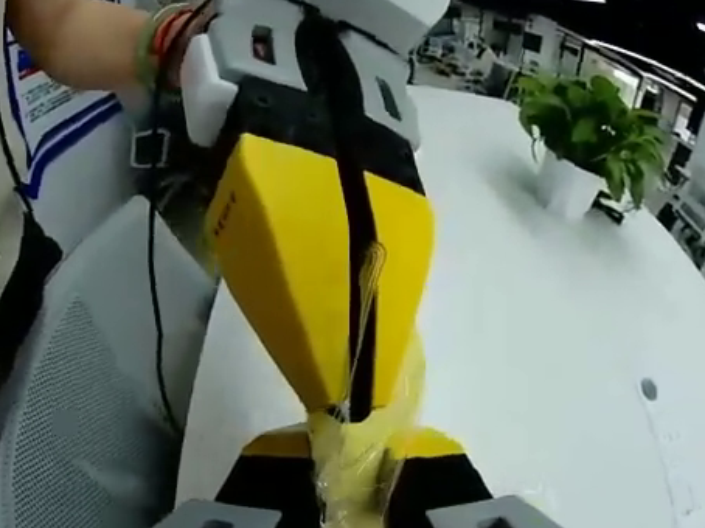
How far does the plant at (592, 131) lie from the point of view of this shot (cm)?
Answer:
The camera is 45.2 centimetres from the plant at (592, 131).
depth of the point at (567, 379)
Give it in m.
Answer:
Roughly 0.332 metres.
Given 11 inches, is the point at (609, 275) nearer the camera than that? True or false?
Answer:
false
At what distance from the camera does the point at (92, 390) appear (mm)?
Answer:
It's roughly 209 millimetres from the lens.
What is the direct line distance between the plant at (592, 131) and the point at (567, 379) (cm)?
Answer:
Roughly 44.8 centimetres in a straight line.
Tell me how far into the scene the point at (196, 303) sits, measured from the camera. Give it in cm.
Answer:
That's 38.3 centimetres.
